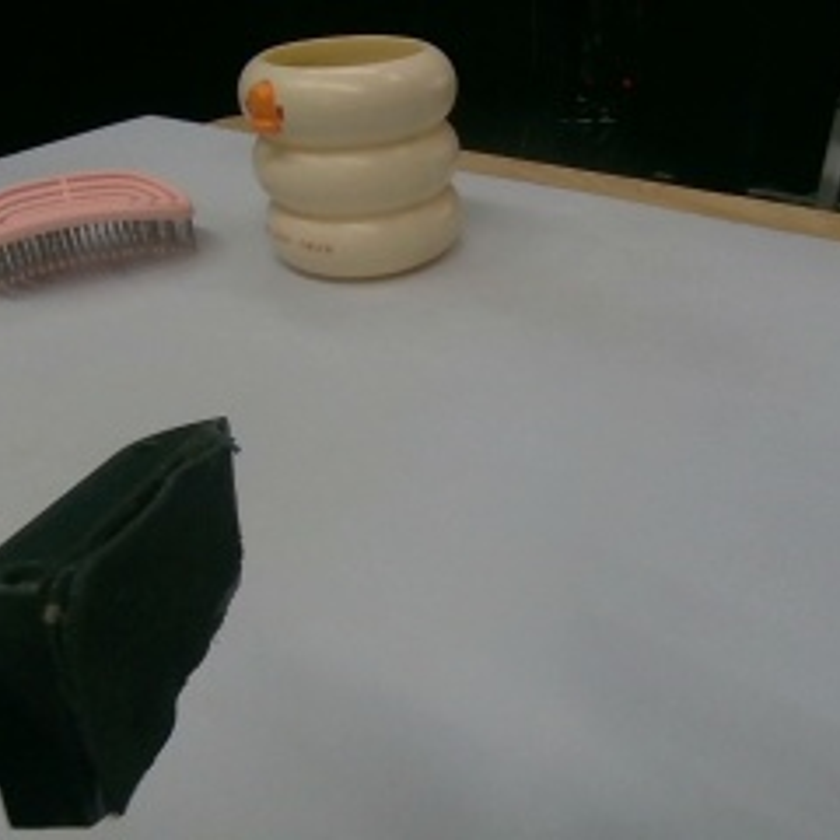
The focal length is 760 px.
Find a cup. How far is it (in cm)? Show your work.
Pixel: (355, 159)
Edges: (255, 160), (458, 154)
Size in pixels = √((458 − 255)² + (160 − 154)²) = 203 px
Physical size ≈ 9.6 cm
Depth = focal length × physical size / size in pixels = 760 × 9.6 / 203 = 35.9 cm
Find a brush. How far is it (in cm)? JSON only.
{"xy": [61, 218], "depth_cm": 38.0}
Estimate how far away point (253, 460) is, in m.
0.267
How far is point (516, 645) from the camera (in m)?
0.200
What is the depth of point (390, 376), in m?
0.308
